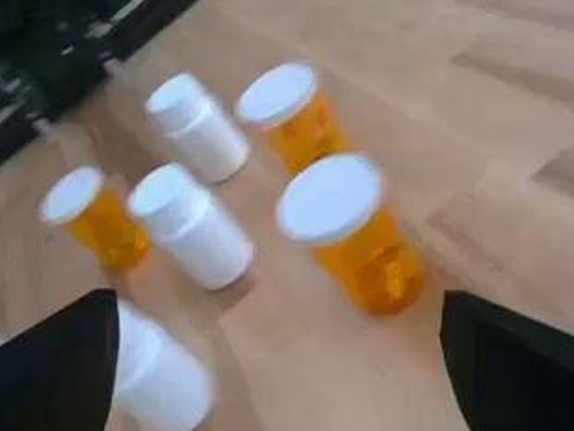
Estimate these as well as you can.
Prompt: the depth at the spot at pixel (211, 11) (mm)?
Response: 638 mm.

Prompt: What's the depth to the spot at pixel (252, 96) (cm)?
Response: The spot at pixel (252, 96) sits about 33.5 cm away.

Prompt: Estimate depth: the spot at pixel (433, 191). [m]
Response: Approximately 0.315 m.

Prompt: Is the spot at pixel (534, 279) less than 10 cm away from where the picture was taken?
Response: no

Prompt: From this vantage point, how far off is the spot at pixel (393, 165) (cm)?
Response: About 34.2 cm from the camera.

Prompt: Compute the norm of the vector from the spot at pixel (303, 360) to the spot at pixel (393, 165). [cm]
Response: It's about 12.3 cm.

